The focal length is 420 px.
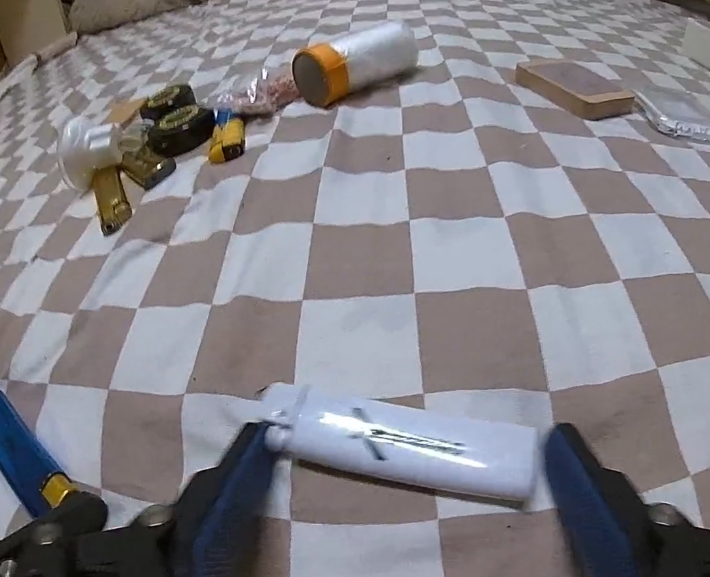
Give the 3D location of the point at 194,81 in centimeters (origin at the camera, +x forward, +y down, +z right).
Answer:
(35.5, -20.1, -16.0)

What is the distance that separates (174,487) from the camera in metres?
0.109

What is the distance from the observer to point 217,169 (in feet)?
0.735

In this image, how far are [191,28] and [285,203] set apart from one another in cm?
53.8

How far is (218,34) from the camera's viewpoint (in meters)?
0.460

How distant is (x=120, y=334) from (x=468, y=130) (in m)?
0.201

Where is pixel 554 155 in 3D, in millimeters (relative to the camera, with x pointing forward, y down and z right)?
(196, -72, 102)

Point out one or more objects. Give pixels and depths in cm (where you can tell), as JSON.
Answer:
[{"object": "blue lighter", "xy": [14, 446]}, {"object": "clear case", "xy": [687, 119]}, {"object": "white lighter", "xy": [406, 450], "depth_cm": 10.1}, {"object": "wooden block", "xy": [577, 87], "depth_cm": 23.6}, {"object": "orange-capped roll", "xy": [352, 60], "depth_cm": 24.2}]

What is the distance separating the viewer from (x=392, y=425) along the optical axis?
4.19 inches

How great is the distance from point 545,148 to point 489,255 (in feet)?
0.313

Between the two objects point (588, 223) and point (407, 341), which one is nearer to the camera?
point (407, 341)

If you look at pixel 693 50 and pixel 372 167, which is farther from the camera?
pixel 693 50

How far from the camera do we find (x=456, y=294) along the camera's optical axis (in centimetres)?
14.2

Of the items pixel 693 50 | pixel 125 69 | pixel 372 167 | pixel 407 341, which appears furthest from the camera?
pixel 125 69

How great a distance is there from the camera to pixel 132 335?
0.502ft

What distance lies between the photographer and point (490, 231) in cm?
16.1

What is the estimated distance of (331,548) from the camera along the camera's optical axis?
0.304 feet

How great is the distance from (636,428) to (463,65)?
0.286m
